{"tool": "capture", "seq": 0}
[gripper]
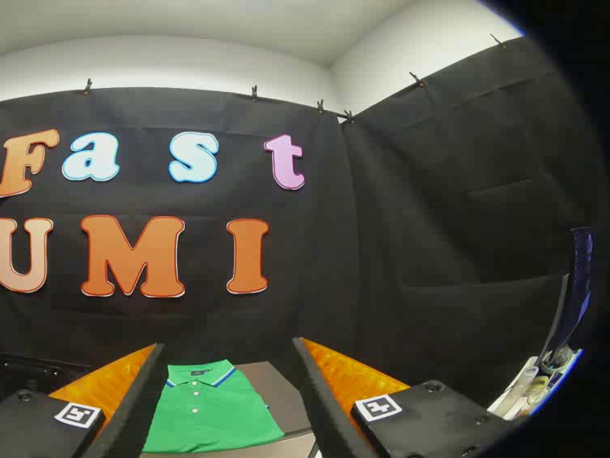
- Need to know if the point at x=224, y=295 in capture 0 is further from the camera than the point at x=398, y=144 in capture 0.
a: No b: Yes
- a
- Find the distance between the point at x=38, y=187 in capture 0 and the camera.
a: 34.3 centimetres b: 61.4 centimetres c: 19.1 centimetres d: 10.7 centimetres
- b
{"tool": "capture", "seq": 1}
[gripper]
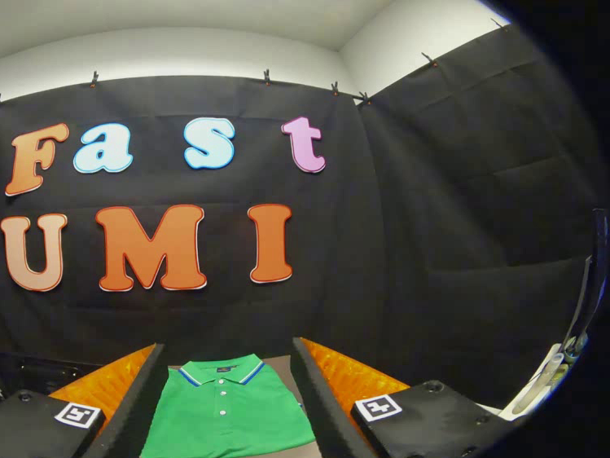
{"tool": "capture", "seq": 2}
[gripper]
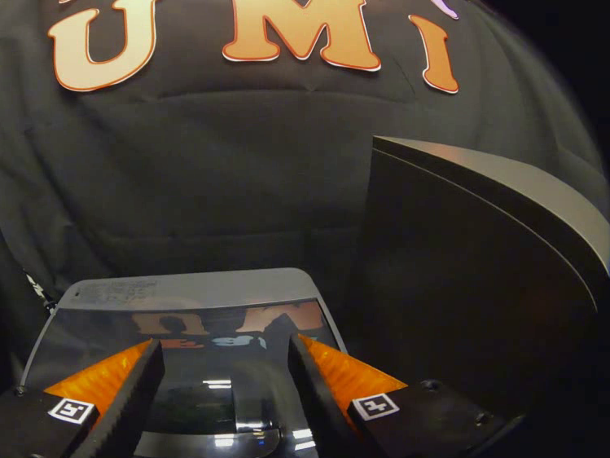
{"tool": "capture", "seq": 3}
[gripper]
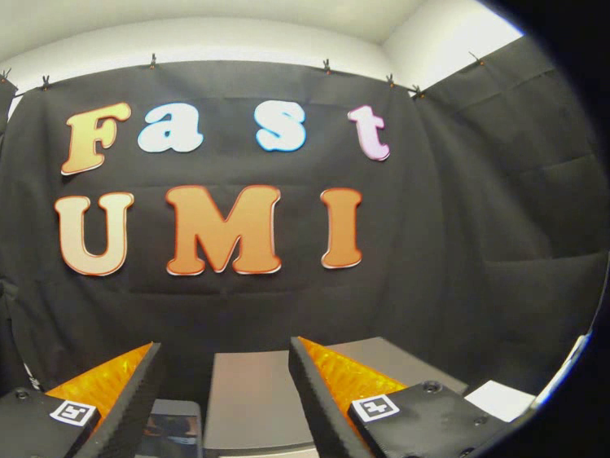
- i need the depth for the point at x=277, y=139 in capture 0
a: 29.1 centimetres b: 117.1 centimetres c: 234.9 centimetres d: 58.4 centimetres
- b
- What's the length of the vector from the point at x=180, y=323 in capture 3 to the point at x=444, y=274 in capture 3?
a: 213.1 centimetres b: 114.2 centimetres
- b
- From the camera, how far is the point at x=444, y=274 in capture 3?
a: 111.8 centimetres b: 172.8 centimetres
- a
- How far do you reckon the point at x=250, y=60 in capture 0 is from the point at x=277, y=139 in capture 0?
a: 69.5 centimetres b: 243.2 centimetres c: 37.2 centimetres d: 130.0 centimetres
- d
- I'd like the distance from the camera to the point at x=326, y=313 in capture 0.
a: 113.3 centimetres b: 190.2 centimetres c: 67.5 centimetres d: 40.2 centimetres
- a
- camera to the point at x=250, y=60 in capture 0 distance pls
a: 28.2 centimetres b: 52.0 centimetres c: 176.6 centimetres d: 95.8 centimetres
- c
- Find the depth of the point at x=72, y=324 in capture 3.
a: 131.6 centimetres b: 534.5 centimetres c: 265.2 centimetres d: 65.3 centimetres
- d
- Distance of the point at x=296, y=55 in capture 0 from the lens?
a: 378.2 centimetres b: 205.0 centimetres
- b
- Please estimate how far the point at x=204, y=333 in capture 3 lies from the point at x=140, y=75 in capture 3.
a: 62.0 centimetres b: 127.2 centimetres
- b
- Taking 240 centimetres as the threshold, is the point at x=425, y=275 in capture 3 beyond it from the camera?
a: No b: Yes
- a
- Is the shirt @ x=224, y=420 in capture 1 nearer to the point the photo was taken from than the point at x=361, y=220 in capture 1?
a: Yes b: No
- a
